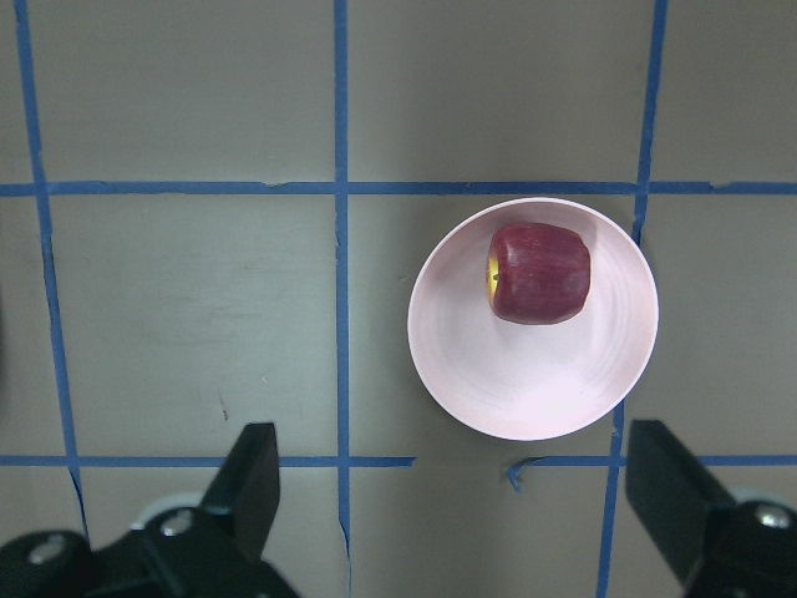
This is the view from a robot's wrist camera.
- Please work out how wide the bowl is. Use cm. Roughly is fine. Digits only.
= 20
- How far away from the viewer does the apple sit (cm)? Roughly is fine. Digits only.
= 40
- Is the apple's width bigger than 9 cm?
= No
